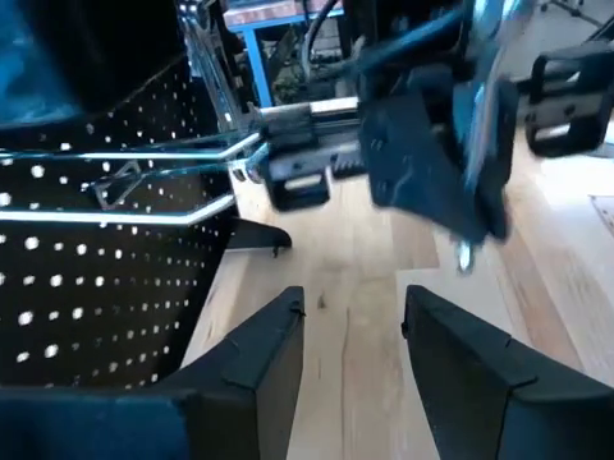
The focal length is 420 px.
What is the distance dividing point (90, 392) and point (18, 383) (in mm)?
209

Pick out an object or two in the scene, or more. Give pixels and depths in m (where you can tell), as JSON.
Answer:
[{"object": "board", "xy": [51, 281], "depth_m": 0.224}, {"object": "tape roll", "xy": [608, 145]}]

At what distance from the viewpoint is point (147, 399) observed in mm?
35

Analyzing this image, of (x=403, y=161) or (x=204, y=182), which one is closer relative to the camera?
(x=403, y=161)

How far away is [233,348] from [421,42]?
0.18 meters

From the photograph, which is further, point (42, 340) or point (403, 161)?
point (42, 340)

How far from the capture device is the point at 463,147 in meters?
0.18

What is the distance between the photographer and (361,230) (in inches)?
18.57

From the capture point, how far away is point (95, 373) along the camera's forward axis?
24.9cm

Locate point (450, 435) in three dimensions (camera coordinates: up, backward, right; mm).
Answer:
(-40, -78, 28)

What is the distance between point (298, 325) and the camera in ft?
0.29

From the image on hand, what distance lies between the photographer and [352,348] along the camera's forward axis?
345 mm

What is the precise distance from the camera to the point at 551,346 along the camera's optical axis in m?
0.31

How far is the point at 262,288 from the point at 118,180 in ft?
0.65

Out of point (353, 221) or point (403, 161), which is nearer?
point (403, 161)

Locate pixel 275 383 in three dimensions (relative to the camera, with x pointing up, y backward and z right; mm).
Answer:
(-25, -68, -5)

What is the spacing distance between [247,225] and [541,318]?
300 mm

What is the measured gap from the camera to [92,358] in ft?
0.82
